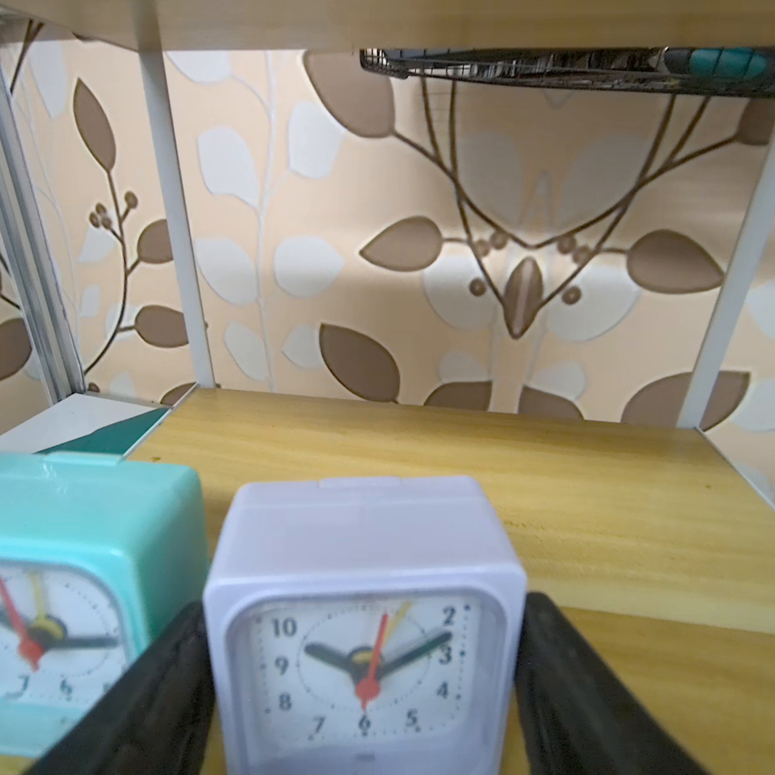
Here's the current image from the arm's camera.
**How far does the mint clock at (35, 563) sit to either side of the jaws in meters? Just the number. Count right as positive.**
-0.064

